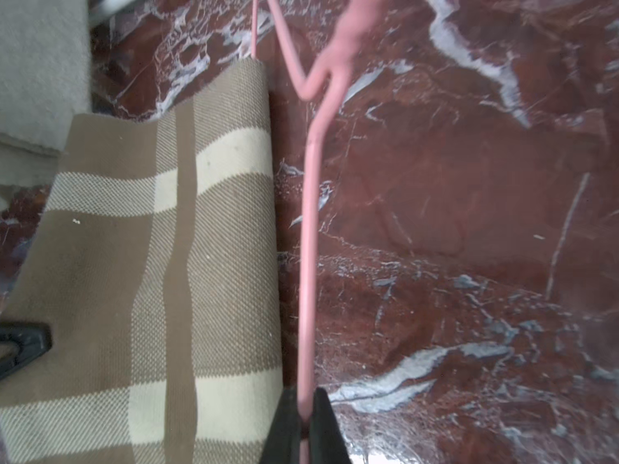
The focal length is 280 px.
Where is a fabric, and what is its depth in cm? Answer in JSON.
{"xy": [142, 409], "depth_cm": 16.7}
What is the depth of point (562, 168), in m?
0.140
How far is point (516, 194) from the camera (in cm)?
14.6
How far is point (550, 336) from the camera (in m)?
0.132
